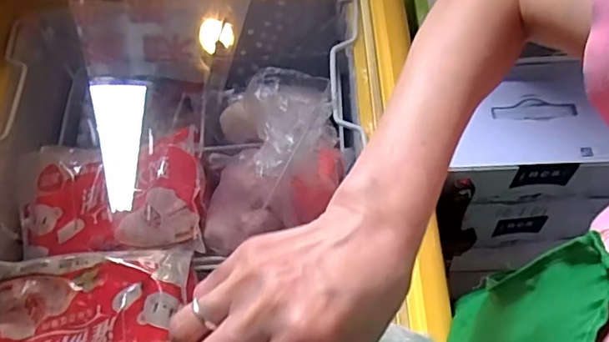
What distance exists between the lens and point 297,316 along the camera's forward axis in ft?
0.766

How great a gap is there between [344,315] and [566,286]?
0.109 meters

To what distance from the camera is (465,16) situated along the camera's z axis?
1.088 ft

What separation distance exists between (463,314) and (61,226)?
506 mm

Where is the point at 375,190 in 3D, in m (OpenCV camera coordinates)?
(0.038, 0.010, 0.285)

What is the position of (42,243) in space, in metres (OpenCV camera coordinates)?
(-0.343, 0.095, 0.704)

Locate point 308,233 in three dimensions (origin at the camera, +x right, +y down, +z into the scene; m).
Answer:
(0.002, 0.032, 0.274)

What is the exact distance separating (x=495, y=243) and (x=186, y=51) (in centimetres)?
84.8

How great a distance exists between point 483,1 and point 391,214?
153 millimetres

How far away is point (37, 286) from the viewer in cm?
64.5

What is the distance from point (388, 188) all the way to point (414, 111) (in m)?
0.054

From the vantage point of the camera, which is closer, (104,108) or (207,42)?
(207,42)

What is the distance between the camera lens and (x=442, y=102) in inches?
12.21

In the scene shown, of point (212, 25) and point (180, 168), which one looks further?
point (212, 25)

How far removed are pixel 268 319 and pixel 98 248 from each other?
50.2 cm

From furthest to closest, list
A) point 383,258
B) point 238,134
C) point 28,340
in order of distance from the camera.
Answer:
point 238,134, point 28,340, point 383,258

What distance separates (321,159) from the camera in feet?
2.407

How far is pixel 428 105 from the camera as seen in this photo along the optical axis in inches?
12.18

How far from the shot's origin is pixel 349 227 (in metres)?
0.276

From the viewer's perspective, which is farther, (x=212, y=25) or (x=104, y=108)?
(x=104, y=108)

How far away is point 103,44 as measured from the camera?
129.6cm

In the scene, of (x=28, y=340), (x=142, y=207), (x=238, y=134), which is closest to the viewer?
(x=28, y=340)

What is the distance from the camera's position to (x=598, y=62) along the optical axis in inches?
10.49
